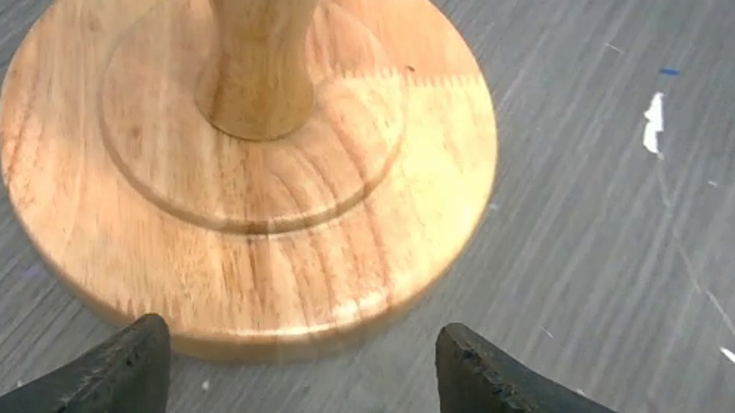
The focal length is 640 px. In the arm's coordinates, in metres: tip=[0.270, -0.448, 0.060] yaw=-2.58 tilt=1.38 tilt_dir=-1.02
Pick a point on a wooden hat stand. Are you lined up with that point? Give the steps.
Wooden hat stand: pixel (246, 126)
Spot straight below the gripper: (291, 386)
Gap right in the image: about -0.015 m
Gap up in the image: about 0.064 m
Image right, in the arm's axes = (cos(yaw), sin(yaw)) = (cos(-2.58), sin(-2.58)) = (-0.846, -0.533)
Image up, in the arm's axes = (-sin(yaw), cos(yaw)) = (0.533, -0.846)
Move = gap right * image right + gap up * image up = -0.015 * (-0.846, -0.533) + 0.064 * (0.533, -0.846) = (0.047, -0.046) m
Target = tip + move = (0.270, -0.448) + (0.047, -0.046) = (0.317, -0.494) m
Length of the move = sqrt(0.047^2 + (-0.046)^2) = 0.066 m
Lined up (within 0.02 m)? 0.066 >= 0.02, so no
